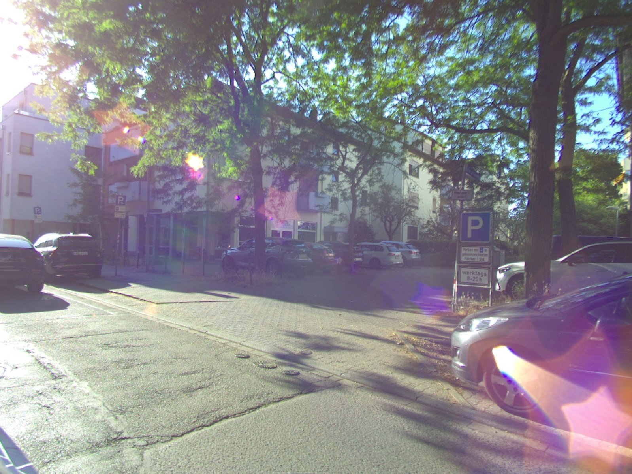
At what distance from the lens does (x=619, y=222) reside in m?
22.5

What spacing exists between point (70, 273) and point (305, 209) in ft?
51.8

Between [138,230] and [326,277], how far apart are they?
16.3 metres

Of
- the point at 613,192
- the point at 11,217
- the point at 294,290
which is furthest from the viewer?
the point at 11,217

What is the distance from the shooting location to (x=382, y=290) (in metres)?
14.6

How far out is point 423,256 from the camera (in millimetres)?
27082

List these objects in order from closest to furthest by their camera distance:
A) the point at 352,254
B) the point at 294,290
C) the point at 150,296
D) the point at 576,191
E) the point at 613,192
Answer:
1. the point at 150,296
2. the point at 294,290
3. the point at 613,192
4. the point at 352,254
5. the point at 576,191

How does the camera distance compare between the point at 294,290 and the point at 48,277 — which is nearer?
the point at 48,277

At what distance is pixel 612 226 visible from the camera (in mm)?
20358

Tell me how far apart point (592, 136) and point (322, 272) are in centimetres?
1145

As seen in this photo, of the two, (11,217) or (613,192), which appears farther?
(11,217)

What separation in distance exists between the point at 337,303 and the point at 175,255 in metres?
15.7

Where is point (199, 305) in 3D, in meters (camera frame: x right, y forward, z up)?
(-3.04, 10.20, -1.74)

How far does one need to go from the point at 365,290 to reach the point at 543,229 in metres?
7.16

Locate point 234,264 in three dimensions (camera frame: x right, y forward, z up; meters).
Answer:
(-3.43, 16.52, -1.14)

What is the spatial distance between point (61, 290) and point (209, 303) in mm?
6768

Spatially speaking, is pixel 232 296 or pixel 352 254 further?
pixel 352 254

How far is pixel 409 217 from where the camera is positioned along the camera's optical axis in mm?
31049

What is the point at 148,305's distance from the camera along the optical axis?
10131 millimetres

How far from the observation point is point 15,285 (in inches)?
370

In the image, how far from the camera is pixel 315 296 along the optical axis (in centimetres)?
1256

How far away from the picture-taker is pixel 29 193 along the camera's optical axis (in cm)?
2800

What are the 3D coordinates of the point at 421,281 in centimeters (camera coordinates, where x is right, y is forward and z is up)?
(504, 1906, -206)
